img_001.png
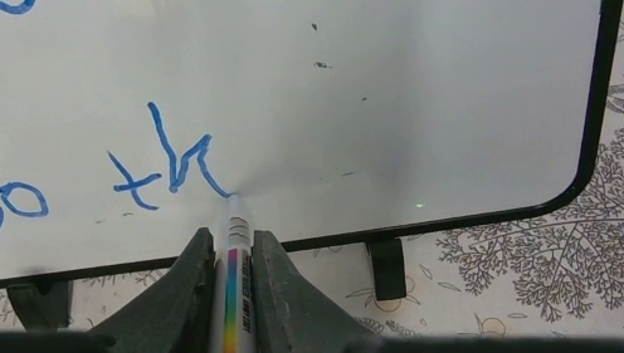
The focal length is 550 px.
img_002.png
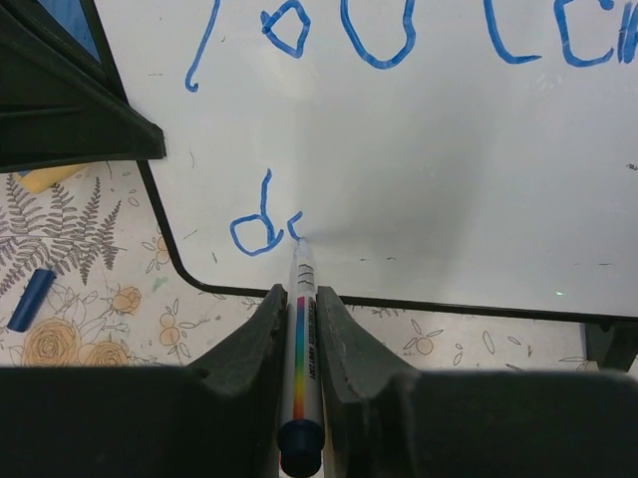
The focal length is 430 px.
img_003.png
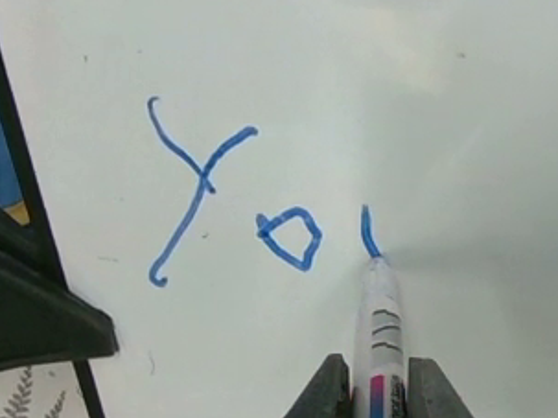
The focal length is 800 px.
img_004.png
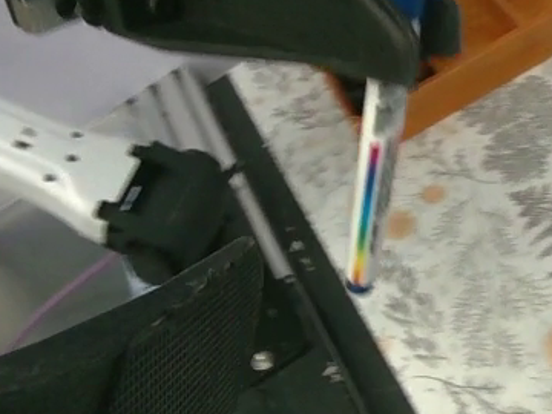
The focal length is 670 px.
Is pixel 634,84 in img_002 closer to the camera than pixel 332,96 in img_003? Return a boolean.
True
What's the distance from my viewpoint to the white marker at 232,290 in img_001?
About 115 mm.
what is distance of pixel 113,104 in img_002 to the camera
About 181 mm.
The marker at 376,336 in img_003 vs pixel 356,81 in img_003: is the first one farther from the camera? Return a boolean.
False
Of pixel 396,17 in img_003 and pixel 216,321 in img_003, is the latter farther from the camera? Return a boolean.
True
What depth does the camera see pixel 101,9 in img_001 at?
About 171 mm.
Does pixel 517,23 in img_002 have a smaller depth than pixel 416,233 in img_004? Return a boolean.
True
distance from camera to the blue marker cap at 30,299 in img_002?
About 269 mm.
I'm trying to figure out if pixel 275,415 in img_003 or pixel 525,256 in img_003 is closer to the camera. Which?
Pixel 525,256 in img_003.
